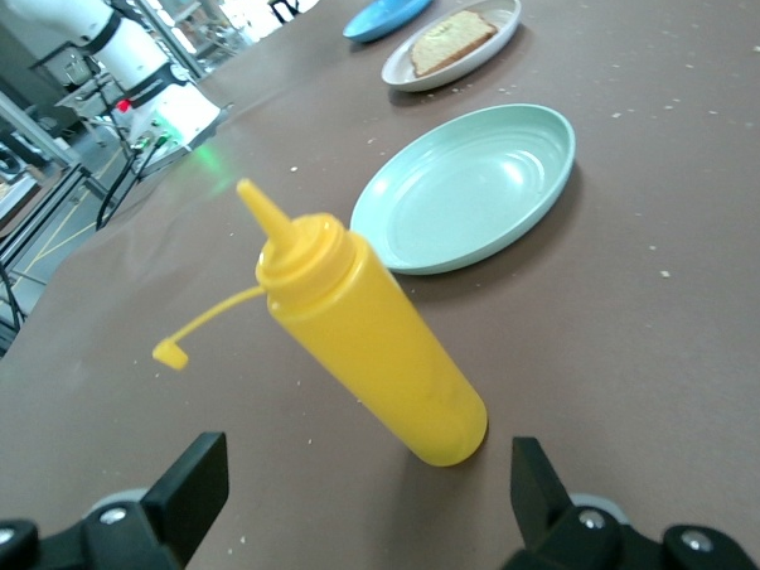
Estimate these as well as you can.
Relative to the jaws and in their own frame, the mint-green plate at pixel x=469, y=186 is seven centimetres right, ten centimetres up and twenty-seven centimetres forward.
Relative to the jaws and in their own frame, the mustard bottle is two centimetres left, five centimetres up and two centimetres forward.
